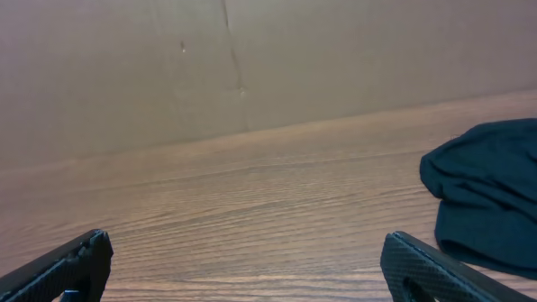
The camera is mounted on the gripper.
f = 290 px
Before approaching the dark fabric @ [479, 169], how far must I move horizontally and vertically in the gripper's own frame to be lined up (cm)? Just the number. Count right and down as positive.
(29.1, 11.5)
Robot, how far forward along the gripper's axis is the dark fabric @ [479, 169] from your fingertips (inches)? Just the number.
9.6
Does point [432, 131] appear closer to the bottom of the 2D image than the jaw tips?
no
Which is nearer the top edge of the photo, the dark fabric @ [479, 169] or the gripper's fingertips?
the dark fabric @ [479, 169]
